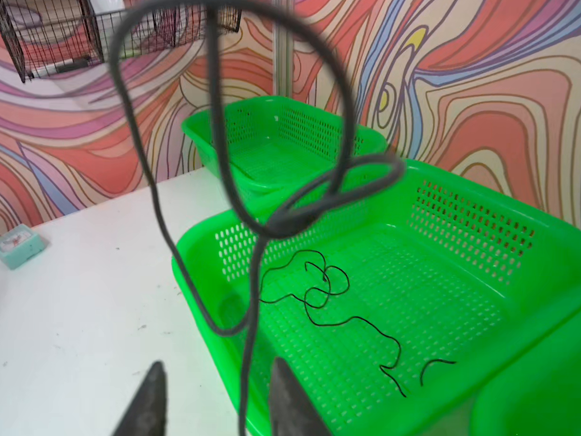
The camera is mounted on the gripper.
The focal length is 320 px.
Query: Report the depth value at the point at <339, 14>.
(A) 166 centimetres
(B) 63 centimetres
(C) 269 centimetres
(D) 103 centimetres
Result: (B) 63 centimetres
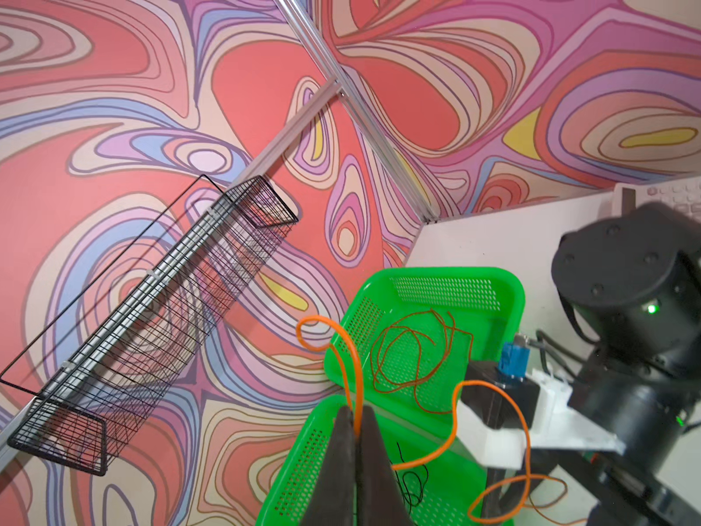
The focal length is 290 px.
Query: Report the depth value at the point at <596, 410>.
(A) 33 centimetres
(B) 19 centimetres
Result: (B) 19 centimetres
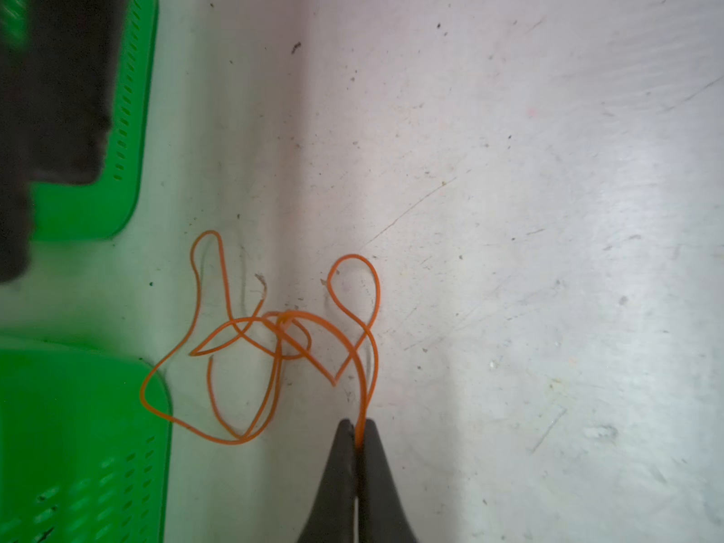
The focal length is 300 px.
Query: Report the depth value at the point at <356, 343>.
(A) 8 centimetres
(B) 15 centimetres
Result: (B) 15 centimetres
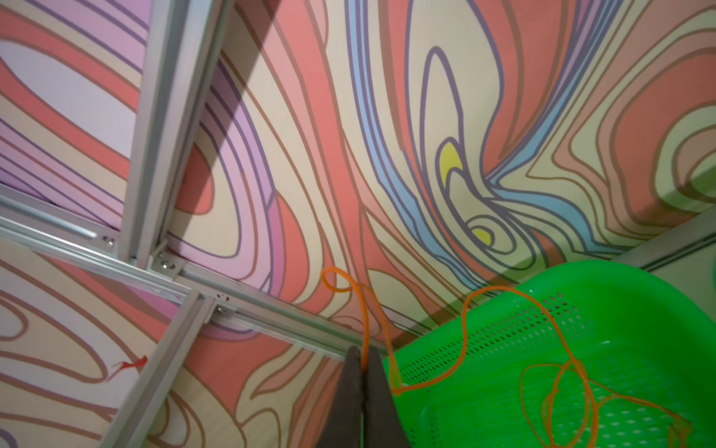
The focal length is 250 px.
Query: Report the depth value at the point at <344, 86>.
(A) 21 centimetres
(B) 30 centimetres
Result: (A) 21 centimetres
